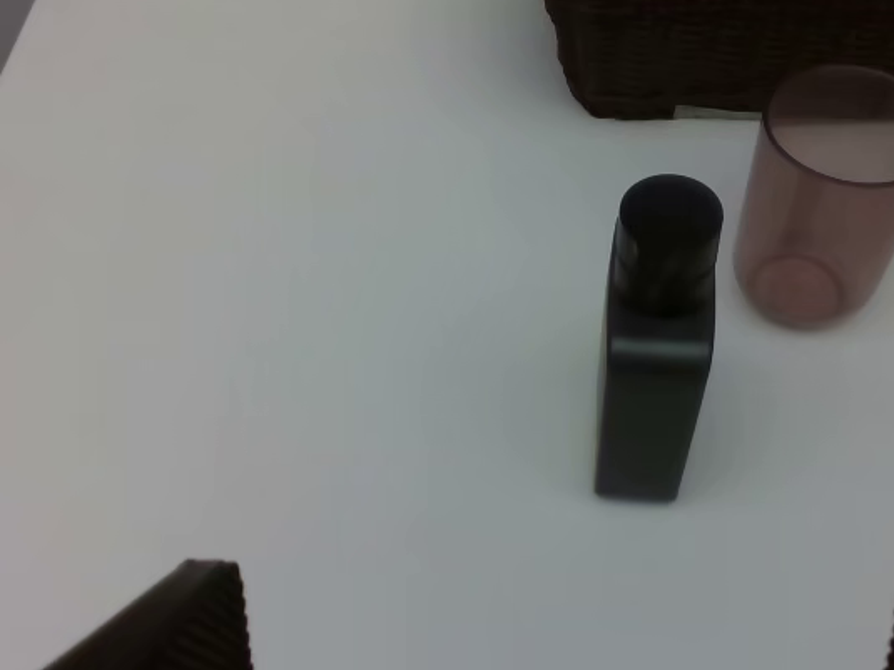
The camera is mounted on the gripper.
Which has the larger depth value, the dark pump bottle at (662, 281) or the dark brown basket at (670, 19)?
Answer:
the dark brown basket
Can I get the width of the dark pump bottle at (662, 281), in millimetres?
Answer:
34mm
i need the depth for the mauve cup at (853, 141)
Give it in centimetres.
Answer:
40.0cm
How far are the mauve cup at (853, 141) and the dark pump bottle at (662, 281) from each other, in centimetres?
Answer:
14.3cm
